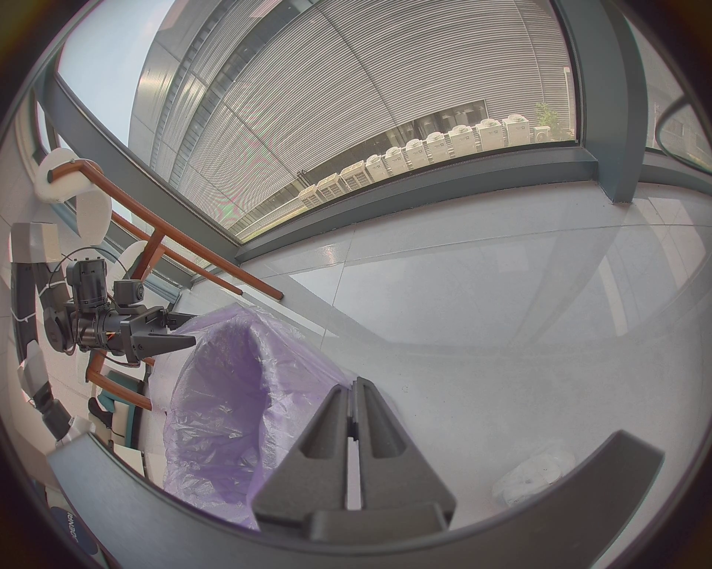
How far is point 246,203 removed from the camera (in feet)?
2.274

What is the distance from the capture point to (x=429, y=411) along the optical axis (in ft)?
0.760

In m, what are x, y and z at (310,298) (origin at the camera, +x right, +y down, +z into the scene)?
(-0.114, 0.035, 0.493)

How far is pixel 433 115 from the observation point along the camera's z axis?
0.312 metres

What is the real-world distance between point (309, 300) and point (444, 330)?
13.14 inches

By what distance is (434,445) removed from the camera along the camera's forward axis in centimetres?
20.2

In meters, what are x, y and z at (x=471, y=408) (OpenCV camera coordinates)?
(0.156, 0.163, 0.204)

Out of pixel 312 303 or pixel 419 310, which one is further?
pixel 312 303

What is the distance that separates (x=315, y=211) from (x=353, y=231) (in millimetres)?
200

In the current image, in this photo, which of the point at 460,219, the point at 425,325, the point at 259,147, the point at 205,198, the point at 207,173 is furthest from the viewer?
the point at 205,198

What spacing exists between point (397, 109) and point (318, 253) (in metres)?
0.436

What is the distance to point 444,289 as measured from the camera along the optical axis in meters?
0.311

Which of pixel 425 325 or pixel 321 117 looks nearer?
pixel 425 325

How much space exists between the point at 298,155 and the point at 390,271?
0.427m

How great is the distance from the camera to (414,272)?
1.186 feet

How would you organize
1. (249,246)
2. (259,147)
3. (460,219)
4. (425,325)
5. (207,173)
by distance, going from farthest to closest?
1. (249,246)
2. (207,173)
3. (259,147)
4. (460,219)
5. (425,325)

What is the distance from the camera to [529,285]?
230 millimetres

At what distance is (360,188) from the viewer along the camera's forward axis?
53.8 centimetres

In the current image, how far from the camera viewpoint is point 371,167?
0.470 metres

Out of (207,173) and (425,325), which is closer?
(425,325)

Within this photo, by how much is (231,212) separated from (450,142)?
87.8cm

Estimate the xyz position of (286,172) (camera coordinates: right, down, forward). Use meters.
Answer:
(-0.216, -0.357, 0.542)

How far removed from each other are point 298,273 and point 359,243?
22.1 centimetres
